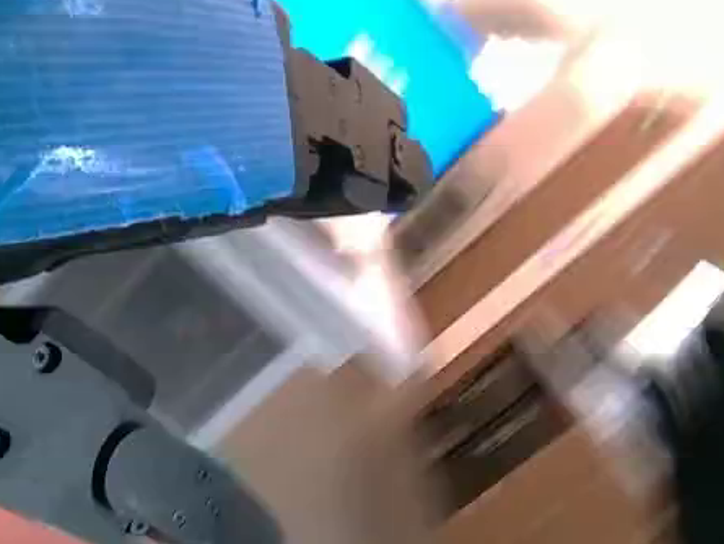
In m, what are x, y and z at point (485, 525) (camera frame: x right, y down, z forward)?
(0.516, 1.061, 2.673)

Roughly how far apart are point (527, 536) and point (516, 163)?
7.344 ft

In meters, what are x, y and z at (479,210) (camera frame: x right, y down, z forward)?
(0.706, -0.368, 4.004)

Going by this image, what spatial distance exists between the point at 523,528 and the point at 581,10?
2772 mm

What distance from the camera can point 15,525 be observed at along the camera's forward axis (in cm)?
26.9

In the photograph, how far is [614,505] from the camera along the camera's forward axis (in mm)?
2388

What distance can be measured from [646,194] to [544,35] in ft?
3.542

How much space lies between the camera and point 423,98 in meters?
1.313

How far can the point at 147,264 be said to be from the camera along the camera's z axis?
3.297 ft

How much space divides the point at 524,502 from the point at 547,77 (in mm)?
2422

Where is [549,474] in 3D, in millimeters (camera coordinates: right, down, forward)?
(766, 835, 2659)

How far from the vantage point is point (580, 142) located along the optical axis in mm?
3899

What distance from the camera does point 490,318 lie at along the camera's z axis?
3.510 m

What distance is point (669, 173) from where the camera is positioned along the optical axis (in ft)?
11.282

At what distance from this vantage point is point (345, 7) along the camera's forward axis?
116.3cm

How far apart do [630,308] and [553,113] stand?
1.331m

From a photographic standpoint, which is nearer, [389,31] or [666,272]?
[389,31]

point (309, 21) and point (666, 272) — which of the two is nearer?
point (309, 21)

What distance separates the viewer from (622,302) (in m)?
3.196

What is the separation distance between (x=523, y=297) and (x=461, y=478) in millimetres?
1063
